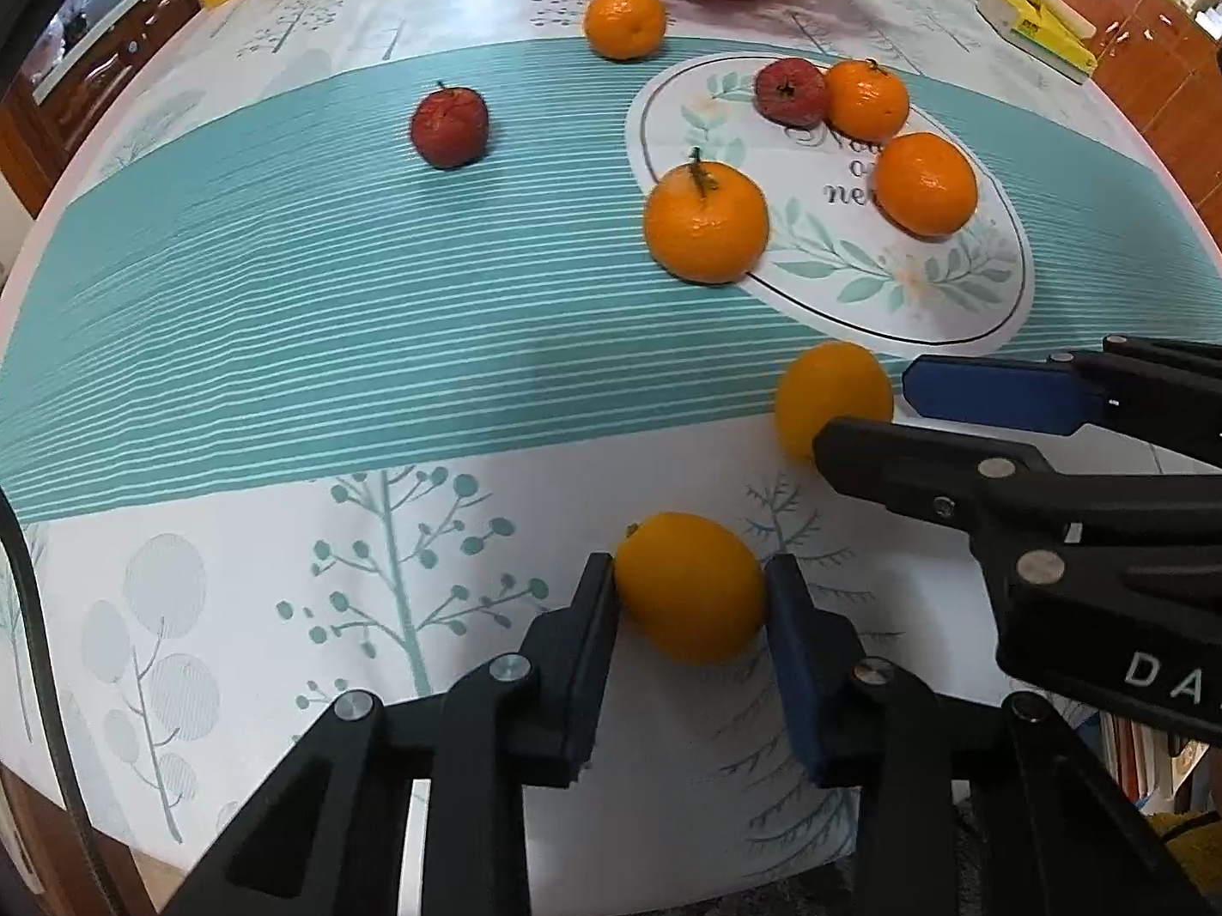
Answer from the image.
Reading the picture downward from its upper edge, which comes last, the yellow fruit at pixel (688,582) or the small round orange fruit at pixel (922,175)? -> the yellow fruit
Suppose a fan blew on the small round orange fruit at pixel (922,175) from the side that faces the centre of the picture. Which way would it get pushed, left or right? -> right
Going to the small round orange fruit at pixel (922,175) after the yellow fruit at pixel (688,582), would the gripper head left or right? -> right
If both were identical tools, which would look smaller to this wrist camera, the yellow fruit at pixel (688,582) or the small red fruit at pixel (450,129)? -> the small red fruit
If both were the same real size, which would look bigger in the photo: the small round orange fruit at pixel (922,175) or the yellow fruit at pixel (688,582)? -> the yellow fruit
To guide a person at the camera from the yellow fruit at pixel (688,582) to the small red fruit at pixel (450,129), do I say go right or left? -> left
